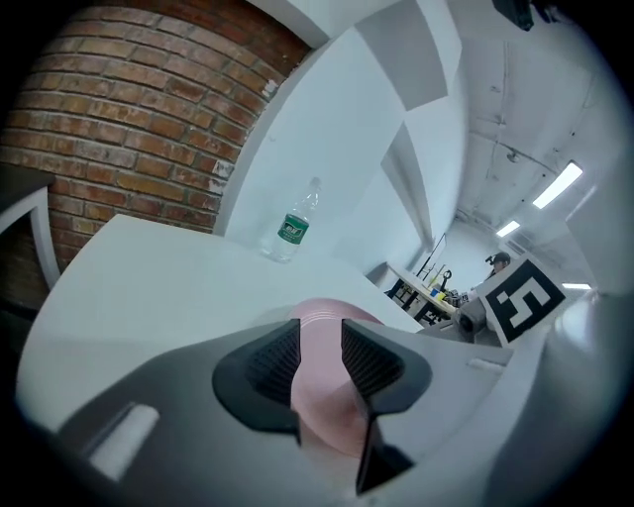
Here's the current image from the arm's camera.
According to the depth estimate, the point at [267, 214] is 14.3 in from the camera.
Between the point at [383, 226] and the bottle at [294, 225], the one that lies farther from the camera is the point at [383, 226].
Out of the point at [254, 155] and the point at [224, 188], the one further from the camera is the point at [224, 188].
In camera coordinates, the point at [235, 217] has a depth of 12.7 in.
